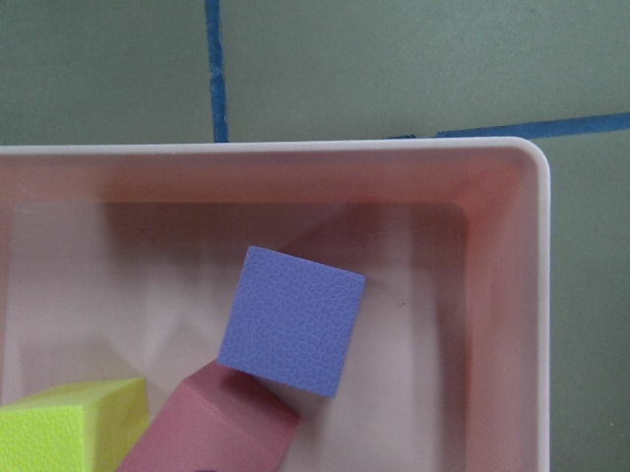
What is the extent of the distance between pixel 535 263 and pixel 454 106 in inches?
5.52

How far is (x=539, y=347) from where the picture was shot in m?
0.174

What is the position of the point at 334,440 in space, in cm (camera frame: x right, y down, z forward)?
(1.1, 12.5, 27.6)

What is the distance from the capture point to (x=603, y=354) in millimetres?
264

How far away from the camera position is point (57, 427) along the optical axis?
0.767ft

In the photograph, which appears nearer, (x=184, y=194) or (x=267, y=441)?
(x=267, y=441)

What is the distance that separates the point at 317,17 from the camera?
0.983 feet

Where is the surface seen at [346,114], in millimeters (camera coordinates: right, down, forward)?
(19, -77, 293)

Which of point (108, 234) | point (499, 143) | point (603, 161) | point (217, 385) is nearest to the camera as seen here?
point (499, 143)

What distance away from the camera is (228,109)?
30.3 centimetres

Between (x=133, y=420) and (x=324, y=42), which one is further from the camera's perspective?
(x=324, y=42)

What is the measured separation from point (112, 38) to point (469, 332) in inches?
12.09

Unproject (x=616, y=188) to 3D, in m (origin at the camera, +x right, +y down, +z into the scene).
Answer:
(0.178, -0.027, 0.269)

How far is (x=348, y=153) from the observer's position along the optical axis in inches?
7.54

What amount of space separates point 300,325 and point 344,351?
24mm

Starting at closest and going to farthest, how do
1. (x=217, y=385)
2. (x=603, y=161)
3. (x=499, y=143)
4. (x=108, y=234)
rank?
(x=499, y=143) < (x=217, y=385) < (x=603, y=161) < (x=108, y=234)

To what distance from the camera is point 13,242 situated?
12.31 inches

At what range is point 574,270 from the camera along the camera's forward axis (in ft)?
0.882

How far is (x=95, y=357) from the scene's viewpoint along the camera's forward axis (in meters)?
0.299

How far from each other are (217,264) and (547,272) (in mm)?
194

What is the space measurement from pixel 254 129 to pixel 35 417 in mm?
206

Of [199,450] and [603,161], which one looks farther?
[603,161]

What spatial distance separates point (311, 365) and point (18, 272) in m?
0.224
